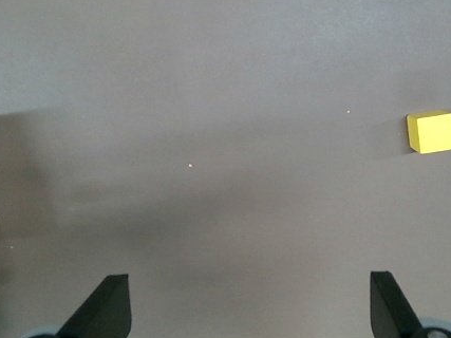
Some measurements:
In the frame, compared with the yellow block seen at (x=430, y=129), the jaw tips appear lower.
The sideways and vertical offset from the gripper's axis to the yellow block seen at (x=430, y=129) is 221 mm to the right and 18 mm up.
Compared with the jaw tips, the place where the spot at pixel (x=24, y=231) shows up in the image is higher.
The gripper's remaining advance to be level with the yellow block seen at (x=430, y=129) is 389 mm.
